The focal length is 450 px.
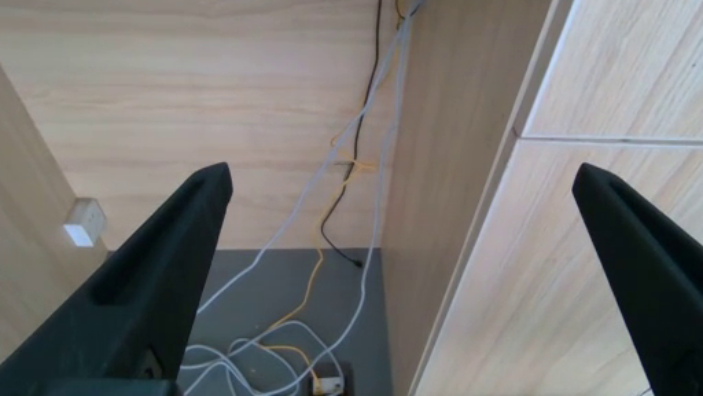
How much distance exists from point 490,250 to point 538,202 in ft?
0.265

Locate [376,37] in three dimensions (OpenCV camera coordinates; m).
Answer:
(0.049, -0.288, 0.844)

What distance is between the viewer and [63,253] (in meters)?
1.076

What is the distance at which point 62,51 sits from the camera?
34.57 inches

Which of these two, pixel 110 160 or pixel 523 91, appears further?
pixel 110 160

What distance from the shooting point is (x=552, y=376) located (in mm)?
735

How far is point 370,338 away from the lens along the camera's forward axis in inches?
44.62

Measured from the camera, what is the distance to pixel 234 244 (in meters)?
1.280

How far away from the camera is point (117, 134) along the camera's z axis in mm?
1013

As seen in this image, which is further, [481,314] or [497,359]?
[497,359]

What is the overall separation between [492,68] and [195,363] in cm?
97.7

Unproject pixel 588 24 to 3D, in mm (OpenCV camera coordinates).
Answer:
(151, -110, 290)

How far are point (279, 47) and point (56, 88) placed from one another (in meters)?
0.447

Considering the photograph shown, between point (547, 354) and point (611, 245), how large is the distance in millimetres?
640

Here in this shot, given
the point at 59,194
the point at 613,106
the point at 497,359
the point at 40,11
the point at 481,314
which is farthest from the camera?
the point at 59,194

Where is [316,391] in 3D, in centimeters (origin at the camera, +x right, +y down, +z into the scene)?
(-7.5, 43.7, 105.5)

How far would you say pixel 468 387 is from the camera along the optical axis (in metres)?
0.775

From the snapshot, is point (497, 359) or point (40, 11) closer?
point (497, 359)

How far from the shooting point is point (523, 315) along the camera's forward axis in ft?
1.904

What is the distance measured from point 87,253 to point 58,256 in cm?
10.2

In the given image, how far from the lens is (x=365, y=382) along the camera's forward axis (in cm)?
107.3

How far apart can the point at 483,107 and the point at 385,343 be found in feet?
2.702

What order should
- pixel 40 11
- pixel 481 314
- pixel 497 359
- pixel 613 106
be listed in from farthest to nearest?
pixel 40 11
pixel 497 359
pixel 481 314
pixel 613 106
